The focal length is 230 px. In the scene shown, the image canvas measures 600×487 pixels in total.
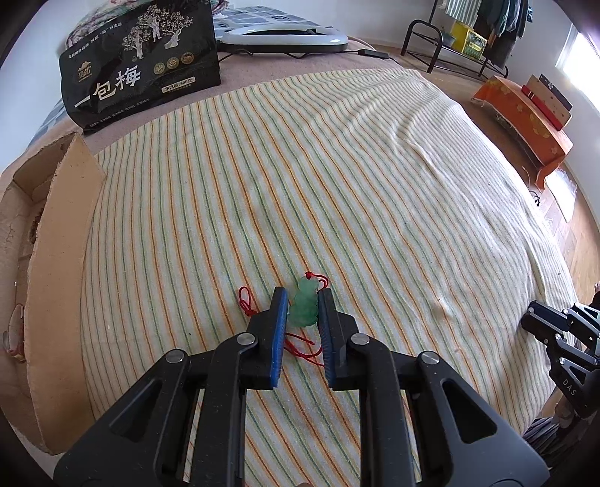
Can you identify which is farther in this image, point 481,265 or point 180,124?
point 180,124

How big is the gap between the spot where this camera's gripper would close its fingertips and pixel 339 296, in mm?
24

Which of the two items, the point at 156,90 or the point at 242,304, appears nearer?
the point at 242,304

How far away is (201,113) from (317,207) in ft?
0.552

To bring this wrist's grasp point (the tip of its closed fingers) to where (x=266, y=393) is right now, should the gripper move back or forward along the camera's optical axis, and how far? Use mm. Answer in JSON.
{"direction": "back", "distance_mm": 24}

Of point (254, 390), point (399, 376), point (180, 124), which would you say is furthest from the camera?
point (180, 124)

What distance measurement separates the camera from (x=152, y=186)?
162 millimetres

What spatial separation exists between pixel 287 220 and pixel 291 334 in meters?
0.074

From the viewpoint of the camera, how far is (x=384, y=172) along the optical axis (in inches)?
7.18

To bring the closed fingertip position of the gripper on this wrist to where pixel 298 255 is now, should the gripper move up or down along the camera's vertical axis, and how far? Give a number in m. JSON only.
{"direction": "up", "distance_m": 0.023}

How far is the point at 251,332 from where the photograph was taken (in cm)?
8.0

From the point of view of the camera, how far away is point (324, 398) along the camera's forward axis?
10.7cm

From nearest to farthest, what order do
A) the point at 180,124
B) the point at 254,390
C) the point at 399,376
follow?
the point at 399,376, the point at 254,390, the point at 180,124

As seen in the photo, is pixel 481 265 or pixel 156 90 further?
pixel 156 90

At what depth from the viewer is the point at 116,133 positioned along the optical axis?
0.658 feet

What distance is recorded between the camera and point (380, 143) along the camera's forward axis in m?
0.199

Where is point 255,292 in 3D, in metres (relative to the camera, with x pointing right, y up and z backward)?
(-0.027, -0.033, -0.132)

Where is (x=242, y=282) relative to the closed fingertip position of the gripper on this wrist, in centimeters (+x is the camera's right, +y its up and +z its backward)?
(-3.5, 0.7, -0.3)

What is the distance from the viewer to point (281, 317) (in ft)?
0.290

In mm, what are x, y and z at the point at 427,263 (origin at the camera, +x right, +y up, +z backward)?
(92, -20, -149)

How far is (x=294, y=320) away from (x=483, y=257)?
16.8 centimetres

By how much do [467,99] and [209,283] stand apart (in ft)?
5.882

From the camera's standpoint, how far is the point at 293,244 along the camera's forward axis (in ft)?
0.485

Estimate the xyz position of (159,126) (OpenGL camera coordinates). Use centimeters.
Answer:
(-15.4, 12.0, -19.6)

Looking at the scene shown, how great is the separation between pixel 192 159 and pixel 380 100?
225mm

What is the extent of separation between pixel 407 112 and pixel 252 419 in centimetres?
33.1

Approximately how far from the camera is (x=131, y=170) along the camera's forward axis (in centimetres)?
16.9
